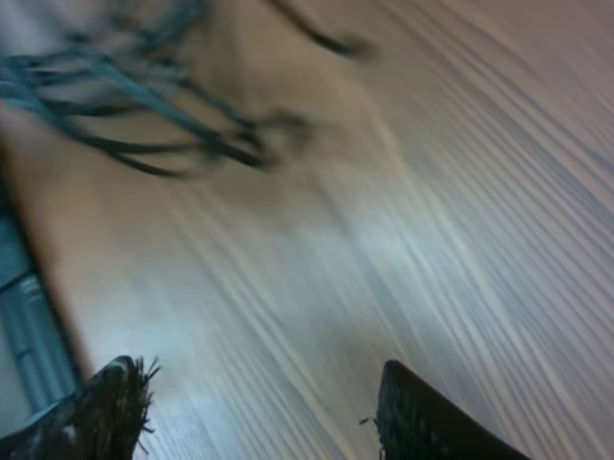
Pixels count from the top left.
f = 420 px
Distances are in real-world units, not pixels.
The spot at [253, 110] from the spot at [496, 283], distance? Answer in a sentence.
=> It comes to 25.8 centimetres.
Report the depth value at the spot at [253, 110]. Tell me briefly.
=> Maybe 39.4 centimetres.
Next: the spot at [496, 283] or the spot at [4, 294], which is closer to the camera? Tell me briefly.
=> Going with the spot at [496, 283].
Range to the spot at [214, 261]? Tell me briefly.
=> Maybe 38.2 centimetres.
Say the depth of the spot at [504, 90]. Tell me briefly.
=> Around 35.4 centimetres.
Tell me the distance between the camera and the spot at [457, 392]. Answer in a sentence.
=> The camera is 33.3 centimetres from the spot at [457, 392].
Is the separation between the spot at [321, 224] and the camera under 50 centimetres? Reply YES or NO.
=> YES
